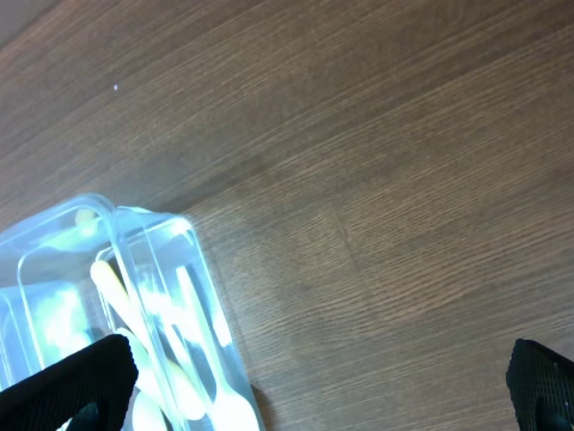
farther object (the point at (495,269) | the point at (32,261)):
The point at (32,261)
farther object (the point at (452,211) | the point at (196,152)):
The point at (196,152)
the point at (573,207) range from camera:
236 mm
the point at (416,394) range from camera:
269 mm
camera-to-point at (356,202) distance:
284 mm
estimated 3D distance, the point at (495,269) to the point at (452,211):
49 mm
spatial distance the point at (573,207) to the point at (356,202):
143 mm
